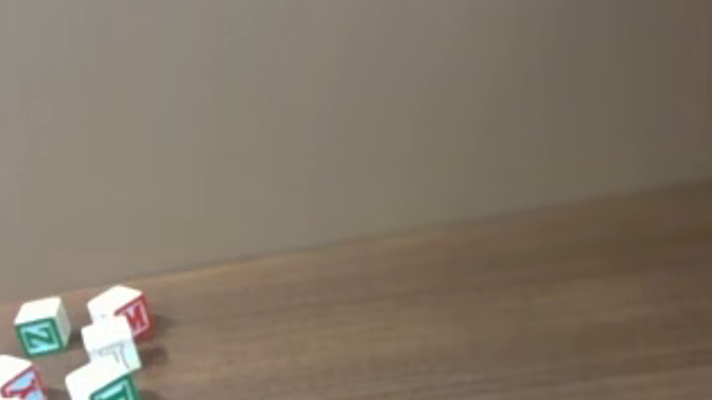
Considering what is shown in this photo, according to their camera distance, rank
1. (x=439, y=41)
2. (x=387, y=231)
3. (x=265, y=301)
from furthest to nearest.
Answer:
(x=387, y=231), (x=439, y=41), (x=265, y=301)

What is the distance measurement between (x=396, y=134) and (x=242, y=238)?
6.24 inches

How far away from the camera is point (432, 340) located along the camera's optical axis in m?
0.474

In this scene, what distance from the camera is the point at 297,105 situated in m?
0.600

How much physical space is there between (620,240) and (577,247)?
1.29 inches

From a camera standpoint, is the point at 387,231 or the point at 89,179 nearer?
the point at 89,179

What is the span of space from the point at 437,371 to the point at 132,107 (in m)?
0.324

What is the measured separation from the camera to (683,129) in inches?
25.32

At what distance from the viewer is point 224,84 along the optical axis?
23.18 inches

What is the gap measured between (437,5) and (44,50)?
306mm

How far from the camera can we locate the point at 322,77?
1.955ft

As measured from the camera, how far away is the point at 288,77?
593mm

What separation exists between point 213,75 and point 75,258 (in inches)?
7.90

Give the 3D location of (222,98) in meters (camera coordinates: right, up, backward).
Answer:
(-0.107, 0.081, -0.593)

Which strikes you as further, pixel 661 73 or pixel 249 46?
pixel 661 73

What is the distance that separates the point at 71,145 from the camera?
0.592 meters

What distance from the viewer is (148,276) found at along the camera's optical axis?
0.627 m

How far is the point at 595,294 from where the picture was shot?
50.0cm

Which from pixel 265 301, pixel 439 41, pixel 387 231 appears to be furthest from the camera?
pixel 387 231

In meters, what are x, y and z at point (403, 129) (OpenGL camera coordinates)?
(0.039, 0.057, -0.617)

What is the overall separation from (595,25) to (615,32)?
0.018m

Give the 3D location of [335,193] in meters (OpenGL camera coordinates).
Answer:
(-0.018, 0.005, -0.629)

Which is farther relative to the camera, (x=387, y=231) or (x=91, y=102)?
(x=387, y=231)
